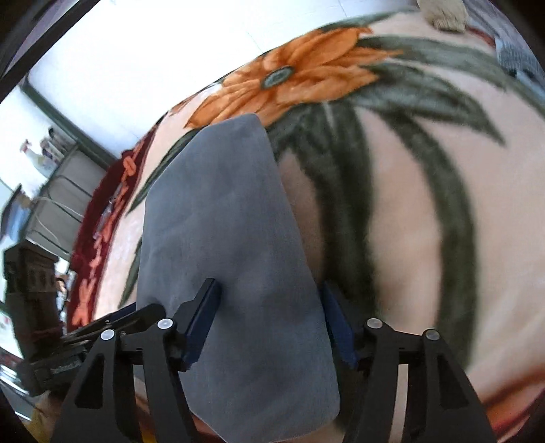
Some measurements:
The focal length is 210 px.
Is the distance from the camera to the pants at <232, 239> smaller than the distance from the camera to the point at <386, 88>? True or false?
true
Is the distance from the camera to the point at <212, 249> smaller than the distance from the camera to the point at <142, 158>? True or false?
true
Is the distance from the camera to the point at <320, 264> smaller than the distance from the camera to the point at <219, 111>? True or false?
true
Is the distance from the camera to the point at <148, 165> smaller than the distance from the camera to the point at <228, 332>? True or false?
false
